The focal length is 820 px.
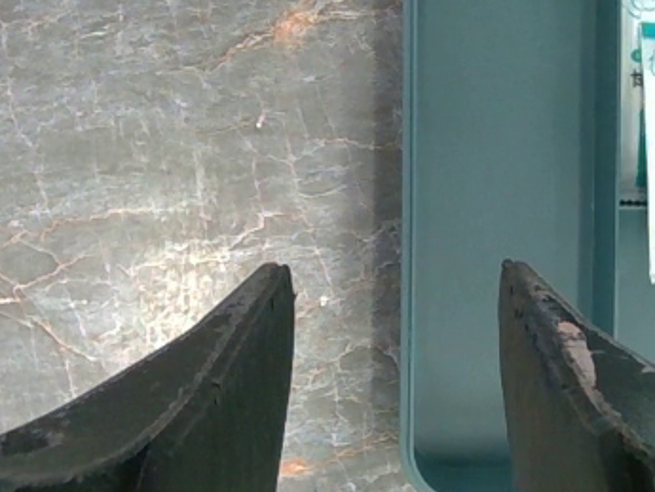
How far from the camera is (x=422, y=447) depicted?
32.3cm

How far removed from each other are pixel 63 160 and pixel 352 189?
0.107 meters

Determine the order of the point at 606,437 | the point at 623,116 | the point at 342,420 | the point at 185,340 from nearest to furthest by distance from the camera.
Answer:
the point at 606,437, the point at 185,340, the point at 623,116, the point at 342,420

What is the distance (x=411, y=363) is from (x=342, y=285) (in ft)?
0.129

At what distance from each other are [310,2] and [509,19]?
0.077 m

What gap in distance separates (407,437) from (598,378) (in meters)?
0.217

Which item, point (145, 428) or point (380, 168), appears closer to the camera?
point (145, 428)

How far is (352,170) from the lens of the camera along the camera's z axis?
1.025 ft

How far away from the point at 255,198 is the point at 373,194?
44 mm

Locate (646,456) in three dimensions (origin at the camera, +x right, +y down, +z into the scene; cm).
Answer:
(2.5, 1.7, 6.4)

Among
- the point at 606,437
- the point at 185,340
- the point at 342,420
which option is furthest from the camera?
the point at 342,420

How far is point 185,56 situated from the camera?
1.012 feet

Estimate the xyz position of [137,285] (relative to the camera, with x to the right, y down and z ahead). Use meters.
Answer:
(-0.070, 0.014, 0.317)

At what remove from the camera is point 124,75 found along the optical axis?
1.015 feet

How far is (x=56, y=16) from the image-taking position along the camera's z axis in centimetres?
30.7

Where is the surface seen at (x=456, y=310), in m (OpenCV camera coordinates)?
(0.051, 0.025, 0.317)

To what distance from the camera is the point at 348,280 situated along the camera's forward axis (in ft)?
1.039

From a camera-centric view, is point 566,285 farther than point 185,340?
Yes

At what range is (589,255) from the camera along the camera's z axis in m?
0.315

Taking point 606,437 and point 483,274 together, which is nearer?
point 606,437

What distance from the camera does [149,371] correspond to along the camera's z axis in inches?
3.88

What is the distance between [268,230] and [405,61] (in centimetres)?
8.3

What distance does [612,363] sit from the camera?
0.311ft
